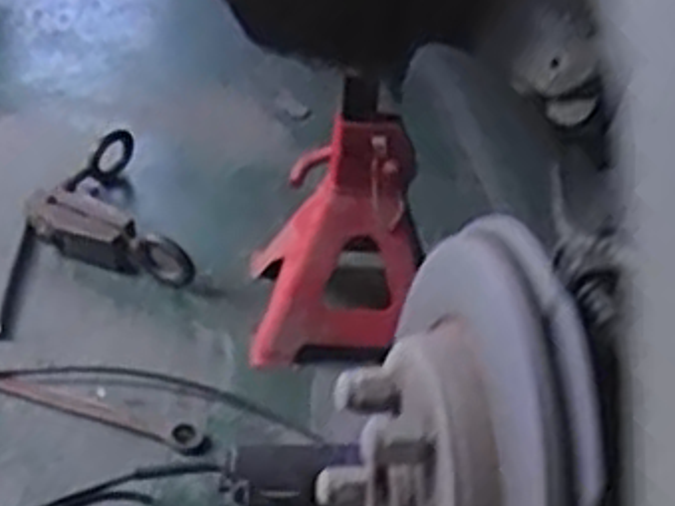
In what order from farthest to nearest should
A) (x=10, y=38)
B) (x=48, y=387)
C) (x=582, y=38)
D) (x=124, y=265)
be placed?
(x=10, y=38)
(x=124, y=265)
(x=48, y=387)
(x=582, y=38)

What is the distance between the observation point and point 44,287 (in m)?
1.26

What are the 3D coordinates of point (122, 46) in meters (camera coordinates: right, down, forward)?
(-0.315, -0.302, 1.751)

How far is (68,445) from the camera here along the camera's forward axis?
106.6cm

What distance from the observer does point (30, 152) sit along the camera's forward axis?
4.859 ft

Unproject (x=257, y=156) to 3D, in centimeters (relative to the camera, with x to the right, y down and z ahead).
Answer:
(-10.6, -12.8, 159.0)

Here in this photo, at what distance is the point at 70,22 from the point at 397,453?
54.79 inches

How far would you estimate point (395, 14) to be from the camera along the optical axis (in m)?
1.05

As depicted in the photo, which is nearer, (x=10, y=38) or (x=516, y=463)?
(x=516, y=463)

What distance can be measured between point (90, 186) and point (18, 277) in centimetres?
16.1

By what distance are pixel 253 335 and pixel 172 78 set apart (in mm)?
614

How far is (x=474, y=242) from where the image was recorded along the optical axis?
595 millimetres

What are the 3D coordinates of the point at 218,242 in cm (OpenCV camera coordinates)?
(-13.6, -1.2, 136.5)

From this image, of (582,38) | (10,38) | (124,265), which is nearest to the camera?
(582,38)

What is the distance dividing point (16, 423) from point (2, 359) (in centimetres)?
9.0

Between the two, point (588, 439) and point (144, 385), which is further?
point (144, 385)

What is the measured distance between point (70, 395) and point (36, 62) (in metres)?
0.72

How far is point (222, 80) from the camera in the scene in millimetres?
1680

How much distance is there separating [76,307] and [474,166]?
576 mm

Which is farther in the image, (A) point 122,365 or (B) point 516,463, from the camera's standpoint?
(A) point 122,365

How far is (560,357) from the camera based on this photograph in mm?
506

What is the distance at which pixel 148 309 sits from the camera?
4.056ft

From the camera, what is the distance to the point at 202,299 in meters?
1.25
